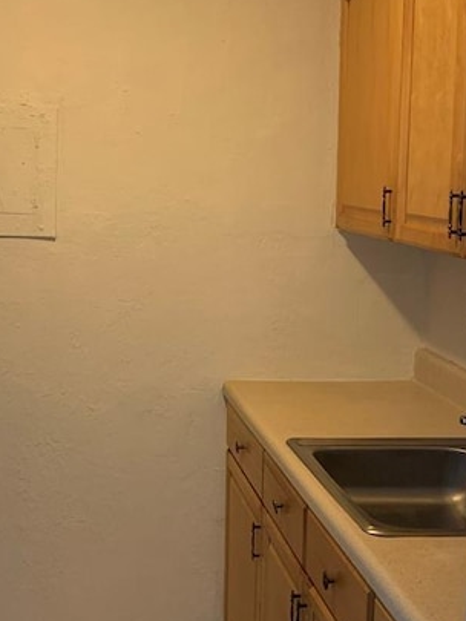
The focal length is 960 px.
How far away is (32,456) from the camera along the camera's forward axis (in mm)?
2995

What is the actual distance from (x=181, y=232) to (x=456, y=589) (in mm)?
1641

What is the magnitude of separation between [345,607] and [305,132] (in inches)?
62.9

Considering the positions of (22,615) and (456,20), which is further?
(22,615)

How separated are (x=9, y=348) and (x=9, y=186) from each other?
0.50m

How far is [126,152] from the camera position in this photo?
290 centimetres

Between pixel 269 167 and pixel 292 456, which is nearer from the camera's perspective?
pixel 292 456

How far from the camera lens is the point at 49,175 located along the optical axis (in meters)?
2.86

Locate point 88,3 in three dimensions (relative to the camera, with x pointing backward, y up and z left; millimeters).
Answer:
(-2825, 916, 433)

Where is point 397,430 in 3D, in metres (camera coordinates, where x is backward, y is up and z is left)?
(-2.59, -0.31, -0.43)

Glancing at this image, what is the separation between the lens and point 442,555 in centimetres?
172

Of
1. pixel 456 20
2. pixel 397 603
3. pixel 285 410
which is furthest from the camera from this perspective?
pixel 285 410

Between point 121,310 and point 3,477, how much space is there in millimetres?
646

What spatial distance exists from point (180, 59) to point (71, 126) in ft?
1.28

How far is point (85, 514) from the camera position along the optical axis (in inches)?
120

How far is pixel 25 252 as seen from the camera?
9.49ft

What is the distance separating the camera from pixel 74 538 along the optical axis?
3.06m

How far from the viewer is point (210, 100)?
2.93 meters

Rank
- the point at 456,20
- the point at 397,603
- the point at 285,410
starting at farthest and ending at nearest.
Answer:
the point at 285,410 > the point at 456,20 > the point at 397,603

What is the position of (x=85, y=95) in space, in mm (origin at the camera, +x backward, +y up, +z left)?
(-2858, 647, 446)

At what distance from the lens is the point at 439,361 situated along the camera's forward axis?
3025mm

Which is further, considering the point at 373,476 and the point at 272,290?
the point at 272,290

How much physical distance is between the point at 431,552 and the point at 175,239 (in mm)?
1498
